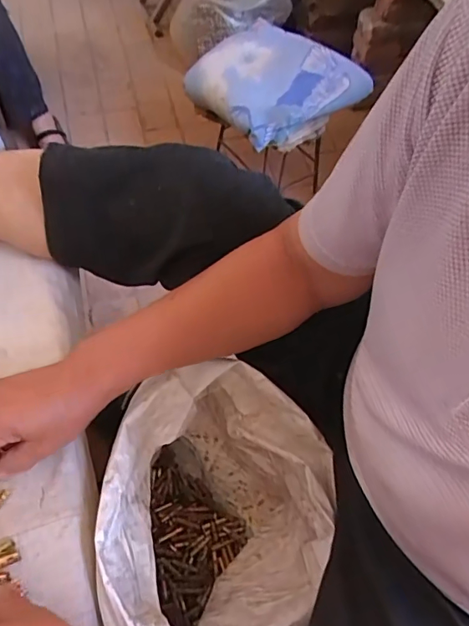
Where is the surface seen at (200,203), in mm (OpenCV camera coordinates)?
(-38, -118, 524)

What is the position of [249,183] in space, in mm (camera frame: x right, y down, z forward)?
(16, -145, 547)

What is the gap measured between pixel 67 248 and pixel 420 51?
37.8 cm

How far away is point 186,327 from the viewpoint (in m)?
0.449

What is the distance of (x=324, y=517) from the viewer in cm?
50.2

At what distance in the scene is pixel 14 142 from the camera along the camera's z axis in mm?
1369

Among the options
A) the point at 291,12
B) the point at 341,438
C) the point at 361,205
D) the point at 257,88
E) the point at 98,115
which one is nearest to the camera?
the point at 361,205

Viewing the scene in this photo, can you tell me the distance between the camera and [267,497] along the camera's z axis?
0.692m

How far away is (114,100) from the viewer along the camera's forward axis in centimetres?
161.8

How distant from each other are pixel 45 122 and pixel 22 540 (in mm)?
1314

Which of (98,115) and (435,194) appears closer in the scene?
(435,194)

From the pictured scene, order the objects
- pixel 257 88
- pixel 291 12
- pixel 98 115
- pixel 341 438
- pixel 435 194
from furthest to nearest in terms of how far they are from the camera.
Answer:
pixel 291 12 > pixel 98 115 > pixel 257 88 > pixel 341 438 > pixel 435 194

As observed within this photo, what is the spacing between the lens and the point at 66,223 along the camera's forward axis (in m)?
0.504

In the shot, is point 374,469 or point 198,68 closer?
point 374,469

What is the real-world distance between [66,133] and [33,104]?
174 mm

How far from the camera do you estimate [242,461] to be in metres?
0.675

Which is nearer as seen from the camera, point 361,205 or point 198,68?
point 361,205

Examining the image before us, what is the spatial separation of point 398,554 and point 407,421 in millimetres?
148

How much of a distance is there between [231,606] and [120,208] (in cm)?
42.0

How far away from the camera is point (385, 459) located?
384 millimetres

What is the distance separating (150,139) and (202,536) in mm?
1250

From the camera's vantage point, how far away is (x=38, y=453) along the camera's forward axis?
417 millimetres

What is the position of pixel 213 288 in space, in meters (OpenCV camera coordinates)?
(-0.020, -0.023, 0.458)
